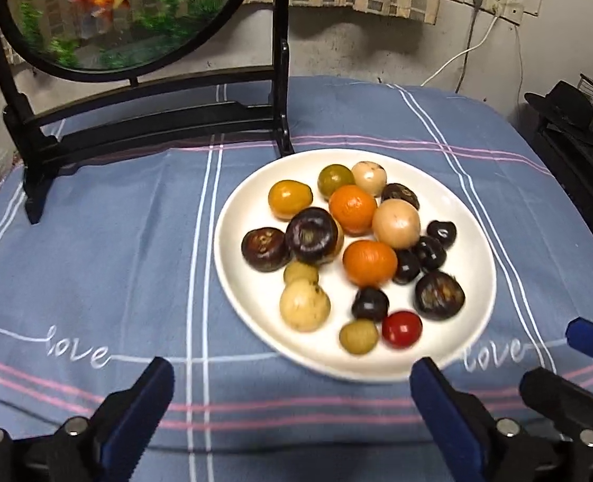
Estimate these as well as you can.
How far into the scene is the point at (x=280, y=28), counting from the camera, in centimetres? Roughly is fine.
30 centimetres.
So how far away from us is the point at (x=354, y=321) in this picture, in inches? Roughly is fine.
9 inches.
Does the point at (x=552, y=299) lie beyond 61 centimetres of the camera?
No.
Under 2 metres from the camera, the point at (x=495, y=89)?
Yes.
